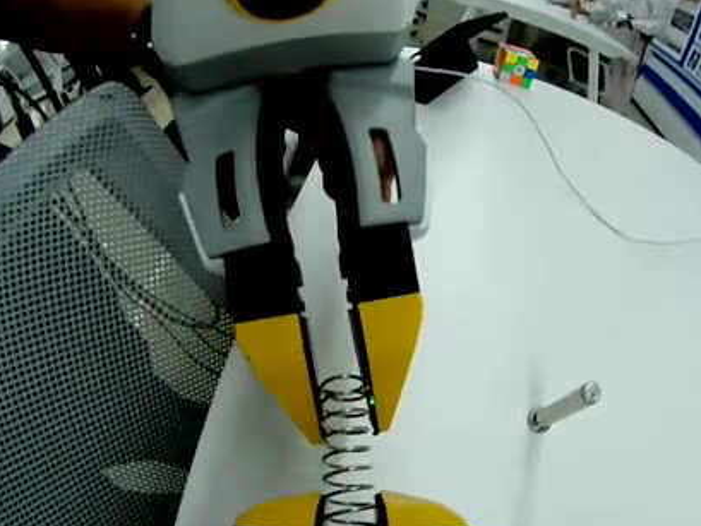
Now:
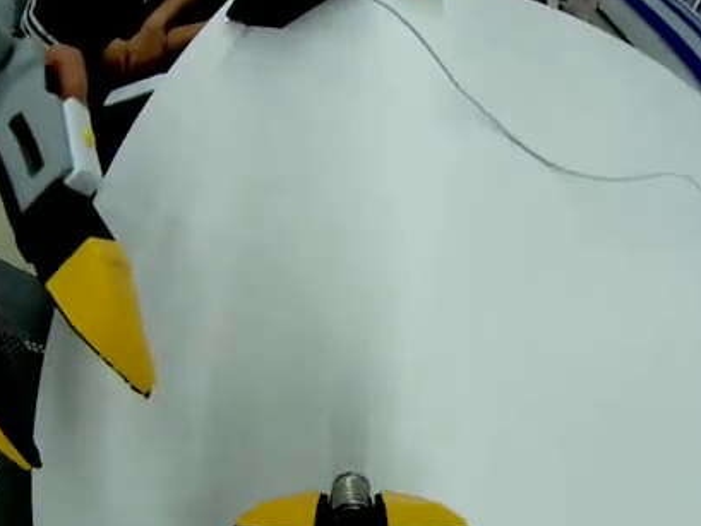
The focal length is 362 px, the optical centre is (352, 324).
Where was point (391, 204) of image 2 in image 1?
[529, 241]
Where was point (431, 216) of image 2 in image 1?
[552, 252]
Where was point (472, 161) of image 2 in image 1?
[570, 221]
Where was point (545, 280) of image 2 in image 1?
[619, 299]
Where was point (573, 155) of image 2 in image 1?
[628, 223]
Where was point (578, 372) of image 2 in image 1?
[643, 357]
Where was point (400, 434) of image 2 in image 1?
[551, 379]
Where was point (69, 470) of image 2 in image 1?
[267, 403]
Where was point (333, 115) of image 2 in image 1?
[481, 177]
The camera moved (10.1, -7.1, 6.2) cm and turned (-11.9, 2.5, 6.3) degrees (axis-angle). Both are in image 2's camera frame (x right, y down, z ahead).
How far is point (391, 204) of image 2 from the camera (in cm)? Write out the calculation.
Match in image 1: (529, 241)
Lens distortion: too large to triangulate
Depth ≈ 18.9 cm
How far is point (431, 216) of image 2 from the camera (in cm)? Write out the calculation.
Match in image 1: (552, 252)
Lens distortion: too large to triangulate
Depth ≈ 18.8 cm
